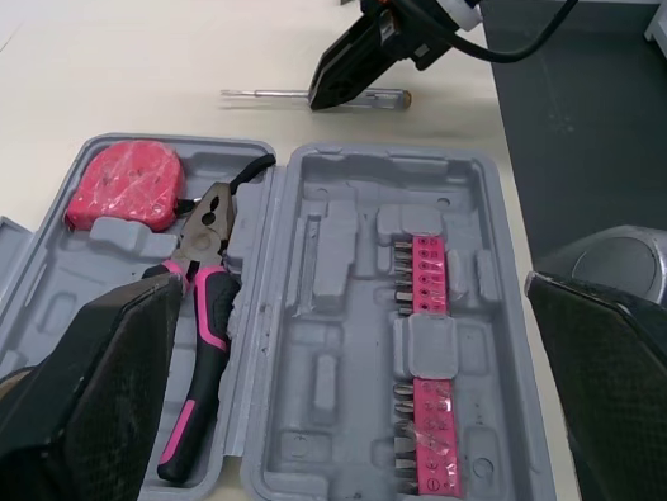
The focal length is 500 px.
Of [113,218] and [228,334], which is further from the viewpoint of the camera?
[113,218]

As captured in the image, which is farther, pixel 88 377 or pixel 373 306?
pixel 373 306

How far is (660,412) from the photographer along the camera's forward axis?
6.5cm

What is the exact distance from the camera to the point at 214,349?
0.221m

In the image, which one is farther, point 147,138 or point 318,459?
point 147,138

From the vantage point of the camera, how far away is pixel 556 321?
0.302 ft

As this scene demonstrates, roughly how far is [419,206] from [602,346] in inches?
7.77

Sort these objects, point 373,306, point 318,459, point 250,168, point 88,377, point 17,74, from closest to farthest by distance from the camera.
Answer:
point 88,377 < point 318,459 < point 373,306 < point 250,168 < point 17,74

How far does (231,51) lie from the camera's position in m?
0.390

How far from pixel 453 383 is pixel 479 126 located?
0.188 metres

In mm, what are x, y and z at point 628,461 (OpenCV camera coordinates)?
(41, 29, 71)

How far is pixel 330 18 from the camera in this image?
1.376ft

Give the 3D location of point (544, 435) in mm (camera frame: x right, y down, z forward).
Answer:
(84, 73, 200)

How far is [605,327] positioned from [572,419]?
19mm

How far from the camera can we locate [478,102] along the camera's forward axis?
355mm

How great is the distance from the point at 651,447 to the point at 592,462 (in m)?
0.015

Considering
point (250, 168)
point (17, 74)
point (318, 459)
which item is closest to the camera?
point (318, 459)

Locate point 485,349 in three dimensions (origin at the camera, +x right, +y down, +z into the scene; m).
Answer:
(0.072, 0.047, 0.240)

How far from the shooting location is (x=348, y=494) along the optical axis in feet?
0.658

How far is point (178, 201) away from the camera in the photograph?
0.905ft

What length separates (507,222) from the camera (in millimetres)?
263

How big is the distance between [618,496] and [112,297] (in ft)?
0.269

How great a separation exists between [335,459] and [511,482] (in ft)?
0.235
